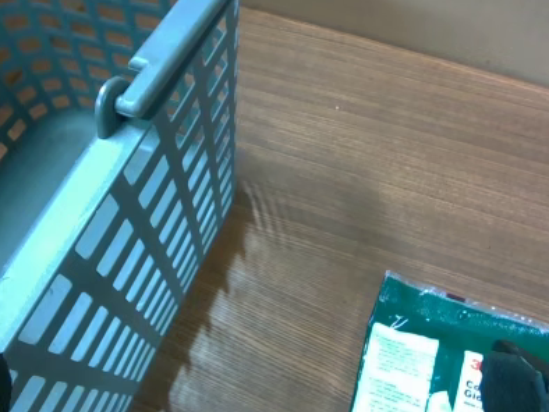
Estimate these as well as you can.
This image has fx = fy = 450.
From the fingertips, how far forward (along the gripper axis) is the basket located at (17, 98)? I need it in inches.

14.8

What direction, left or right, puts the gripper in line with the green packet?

right

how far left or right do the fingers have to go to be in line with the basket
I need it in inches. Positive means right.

-8.9

